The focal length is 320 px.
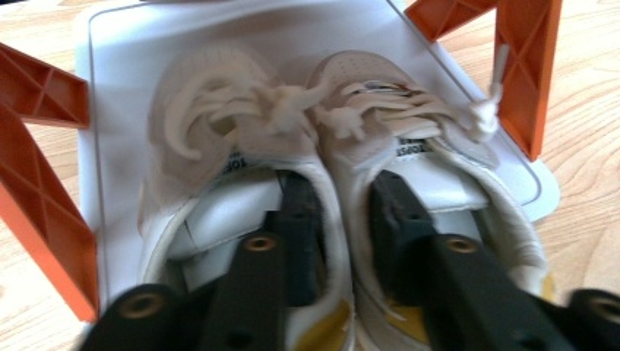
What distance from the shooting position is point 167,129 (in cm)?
10.7

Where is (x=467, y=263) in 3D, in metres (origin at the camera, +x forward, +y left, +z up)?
(0.064, -0.032, -0.018)

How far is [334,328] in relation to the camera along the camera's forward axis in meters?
0.078

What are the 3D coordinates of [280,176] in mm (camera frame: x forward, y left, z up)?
(98, 9, 0)

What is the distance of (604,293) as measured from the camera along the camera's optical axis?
5.8 cm

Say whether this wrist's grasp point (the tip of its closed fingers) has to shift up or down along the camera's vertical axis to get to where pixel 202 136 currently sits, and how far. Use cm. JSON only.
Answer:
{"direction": "up", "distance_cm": 2.0}

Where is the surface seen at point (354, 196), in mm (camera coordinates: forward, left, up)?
(96, -13, -6)

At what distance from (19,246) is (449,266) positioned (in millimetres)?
200

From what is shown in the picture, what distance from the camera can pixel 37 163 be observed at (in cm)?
12.5

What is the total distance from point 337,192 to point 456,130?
52mm

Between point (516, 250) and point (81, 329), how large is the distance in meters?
0.180

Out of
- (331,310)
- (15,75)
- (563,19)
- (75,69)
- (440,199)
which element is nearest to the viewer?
(331,310)

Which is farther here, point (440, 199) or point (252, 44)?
point (252, 44)

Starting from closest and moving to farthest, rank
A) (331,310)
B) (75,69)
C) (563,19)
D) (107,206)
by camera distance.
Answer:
(331,310) < (107,206) < (75,69) < (563,19)

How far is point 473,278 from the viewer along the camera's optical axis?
60 millimetres

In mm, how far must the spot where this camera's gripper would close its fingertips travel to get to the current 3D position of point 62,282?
112

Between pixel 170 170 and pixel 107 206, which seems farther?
pixel 107 206

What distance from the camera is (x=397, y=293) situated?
0.256ft

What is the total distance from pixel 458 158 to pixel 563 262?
0.363 ft

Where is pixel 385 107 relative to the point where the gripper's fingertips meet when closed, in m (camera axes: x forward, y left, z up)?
(0.006, -0.019, 0.033)

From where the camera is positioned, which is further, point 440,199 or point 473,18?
point 473,18

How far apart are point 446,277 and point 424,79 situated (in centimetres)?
17.8

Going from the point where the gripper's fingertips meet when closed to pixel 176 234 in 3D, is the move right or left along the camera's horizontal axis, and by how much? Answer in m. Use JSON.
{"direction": "left", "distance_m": 0.048}

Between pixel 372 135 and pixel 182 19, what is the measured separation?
0.206 meters

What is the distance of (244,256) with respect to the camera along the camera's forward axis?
67 mm

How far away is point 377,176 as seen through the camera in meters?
0.097

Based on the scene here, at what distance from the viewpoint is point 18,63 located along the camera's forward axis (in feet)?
0.468
